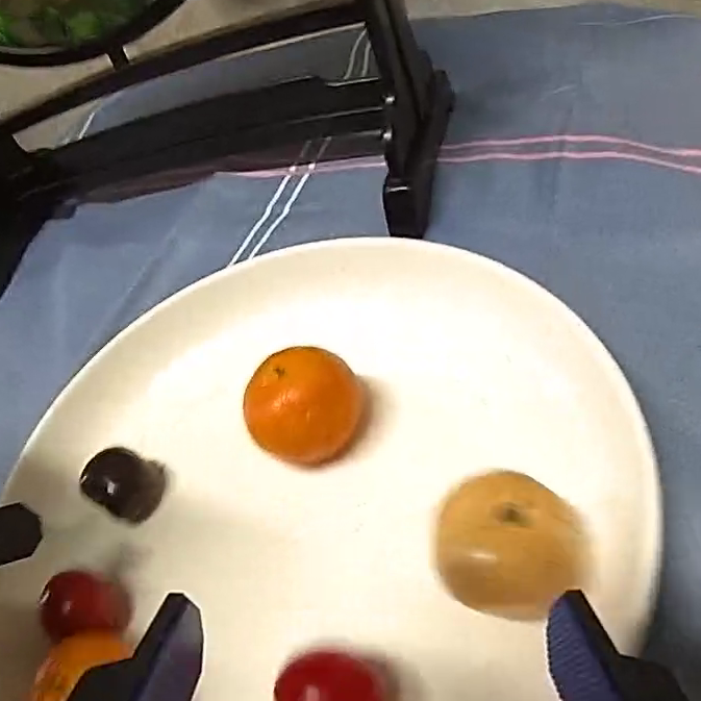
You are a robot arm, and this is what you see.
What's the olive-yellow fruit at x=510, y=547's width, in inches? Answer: 1.7 inches.
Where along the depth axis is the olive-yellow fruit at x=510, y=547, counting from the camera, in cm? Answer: 17.2 centimeters.
